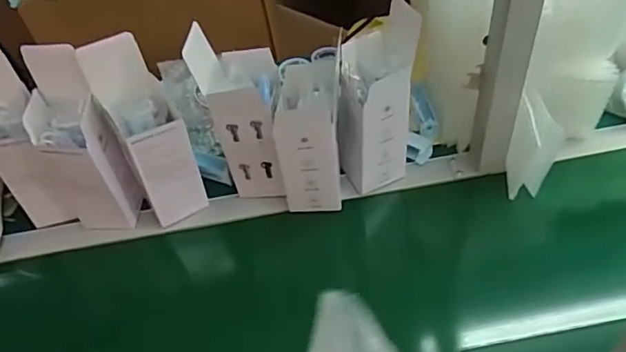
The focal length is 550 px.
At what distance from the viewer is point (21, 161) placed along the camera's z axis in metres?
0.673

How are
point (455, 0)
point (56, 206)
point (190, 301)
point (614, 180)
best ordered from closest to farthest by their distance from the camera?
1. point (455, 0)
2. point (56, 206)
3. point (190, 301)
4. point (614, 180)

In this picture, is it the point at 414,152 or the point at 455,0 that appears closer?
the point at 455,0

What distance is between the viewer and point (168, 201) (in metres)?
0.715

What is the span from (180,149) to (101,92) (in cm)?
11.1

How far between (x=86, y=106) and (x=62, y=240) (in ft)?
0.772

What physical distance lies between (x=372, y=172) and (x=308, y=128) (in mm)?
142

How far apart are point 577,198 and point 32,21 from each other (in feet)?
3.422

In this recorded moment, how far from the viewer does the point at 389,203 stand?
86.8cm

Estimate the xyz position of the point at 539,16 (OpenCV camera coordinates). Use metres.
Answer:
(0.239, -0.168, 0.581)

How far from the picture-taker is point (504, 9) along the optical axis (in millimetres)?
587

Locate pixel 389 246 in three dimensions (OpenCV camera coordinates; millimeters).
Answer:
(127, 117, 909)

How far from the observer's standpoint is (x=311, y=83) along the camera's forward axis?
0.643 metres

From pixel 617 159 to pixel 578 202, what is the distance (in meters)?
0.124

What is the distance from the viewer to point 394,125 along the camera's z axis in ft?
2.249

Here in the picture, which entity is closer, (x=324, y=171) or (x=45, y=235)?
(x=324, y=171)

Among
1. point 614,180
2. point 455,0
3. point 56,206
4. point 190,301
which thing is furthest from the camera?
point 614,180

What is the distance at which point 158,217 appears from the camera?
73.7 cm

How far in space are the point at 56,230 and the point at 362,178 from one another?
0.427 meters

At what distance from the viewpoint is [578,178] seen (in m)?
1.082

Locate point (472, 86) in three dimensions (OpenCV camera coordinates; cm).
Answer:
(19.9, -11.1, 68.7)

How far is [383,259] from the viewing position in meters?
0.917
